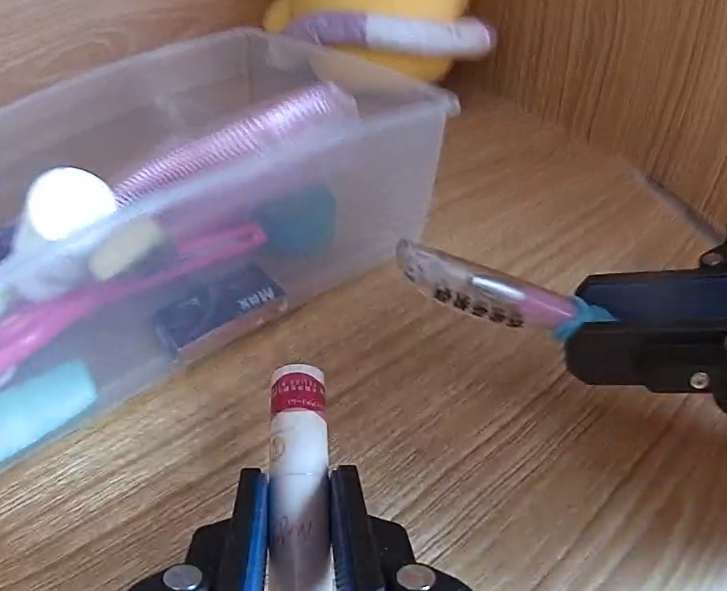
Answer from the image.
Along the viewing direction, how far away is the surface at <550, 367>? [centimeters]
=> 18.7
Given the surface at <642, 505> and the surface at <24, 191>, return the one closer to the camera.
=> surface at <642, 505>
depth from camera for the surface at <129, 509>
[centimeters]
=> 13.3
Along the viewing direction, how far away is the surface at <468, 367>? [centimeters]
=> 18.4
